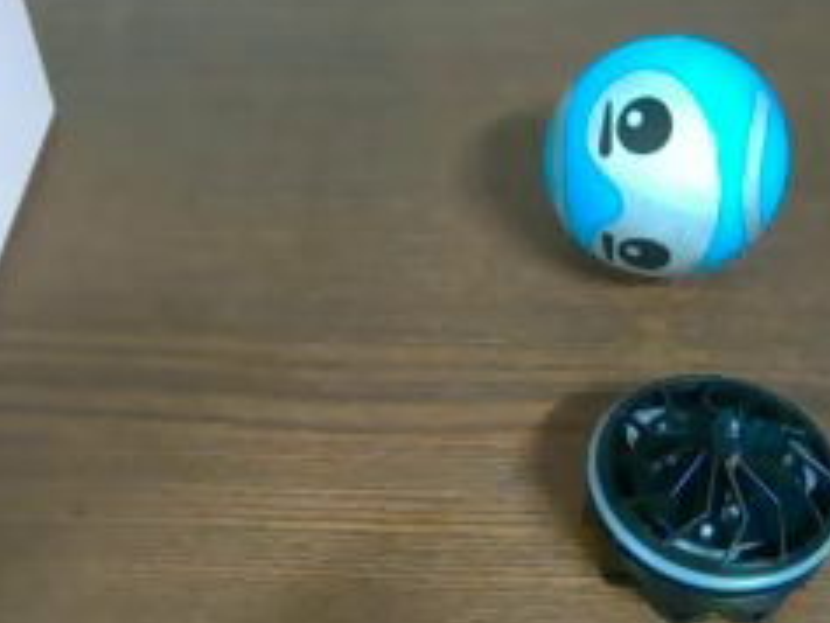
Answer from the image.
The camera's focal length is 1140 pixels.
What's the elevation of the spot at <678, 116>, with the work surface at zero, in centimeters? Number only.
5.5

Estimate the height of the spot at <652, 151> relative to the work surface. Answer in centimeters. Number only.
5.0

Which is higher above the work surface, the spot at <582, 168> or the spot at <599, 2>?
spot at <582, 168>

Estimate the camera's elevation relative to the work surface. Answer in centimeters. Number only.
21.8

